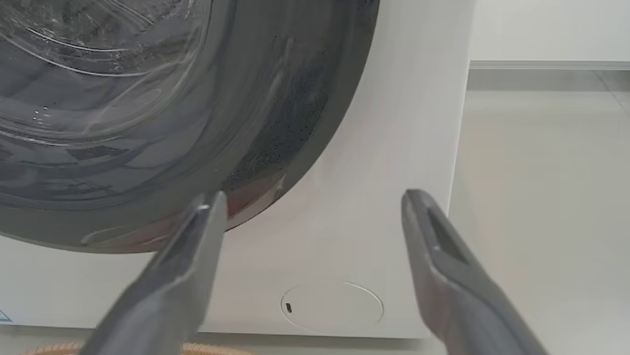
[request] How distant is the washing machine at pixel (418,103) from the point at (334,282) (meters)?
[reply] 0.215
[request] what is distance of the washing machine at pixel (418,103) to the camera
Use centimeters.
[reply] 32.7
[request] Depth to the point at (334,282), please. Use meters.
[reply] 0.457
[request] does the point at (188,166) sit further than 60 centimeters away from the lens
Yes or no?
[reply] no
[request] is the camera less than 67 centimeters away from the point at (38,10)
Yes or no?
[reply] yes
